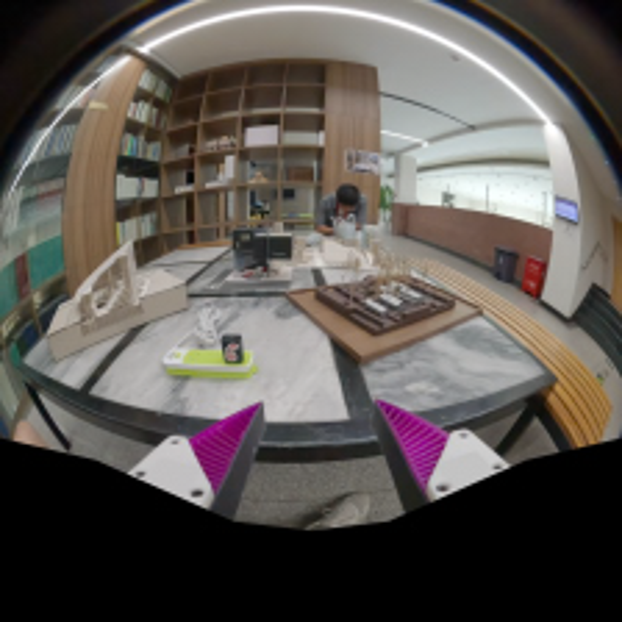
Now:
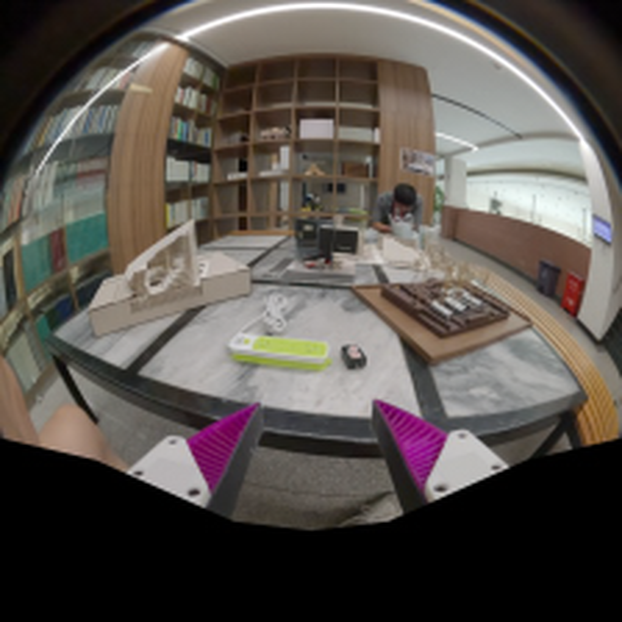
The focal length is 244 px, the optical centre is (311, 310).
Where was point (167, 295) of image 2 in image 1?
[112, 316]
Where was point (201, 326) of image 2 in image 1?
[142, 344]
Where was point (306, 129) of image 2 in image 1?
[251, 136]
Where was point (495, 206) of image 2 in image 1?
[447, 200]
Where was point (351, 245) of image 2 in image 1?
[286, 251]
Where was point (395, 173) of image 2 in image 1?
[339, 175]
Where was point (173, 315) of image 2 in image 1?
[118, 334]
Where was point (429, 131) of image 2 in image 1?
[375, 130]
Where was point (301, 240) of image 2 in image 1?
[238, 250]
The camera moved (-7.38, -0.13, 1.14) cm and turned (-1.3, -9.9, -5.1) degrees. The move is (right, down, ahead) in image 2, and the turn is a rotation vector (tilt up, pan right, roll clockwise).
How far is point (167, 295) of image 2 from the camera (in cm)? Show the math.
Match in image 1: (112, 316)
Lens distortion: too large to triangulate
Depth by eye ≈ 61.6 cm
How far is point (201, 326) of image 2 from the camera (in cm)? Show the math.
Match in image 1: (142, 344)
Lens distortion: too large to triangulate
Depth by eye ≈ 58.8 cm
